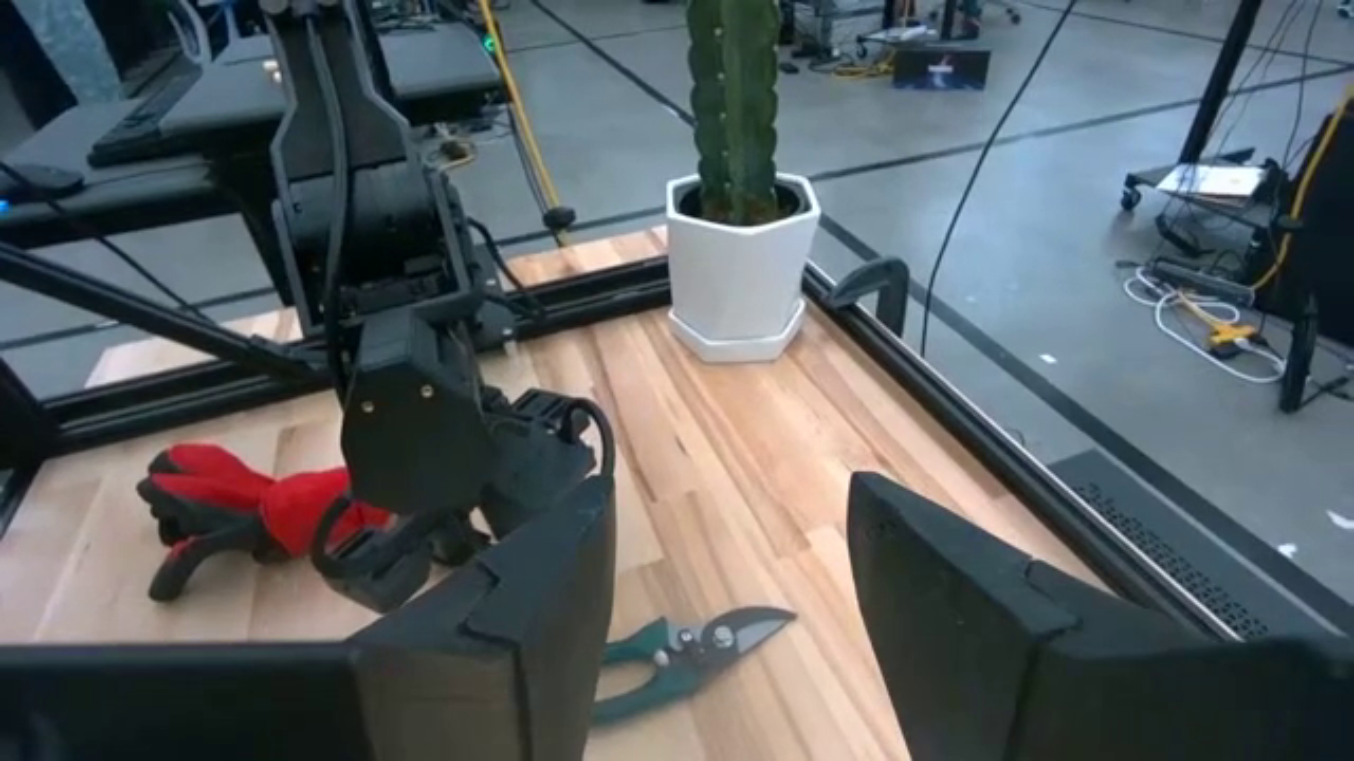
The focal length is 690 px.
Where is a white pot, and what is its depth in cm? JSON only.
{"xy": [735, 265], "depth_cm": 56.8}
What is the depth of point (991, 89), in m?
3.963
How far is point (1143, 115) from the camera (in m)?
3.455
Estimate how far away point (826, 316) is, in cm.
69.3
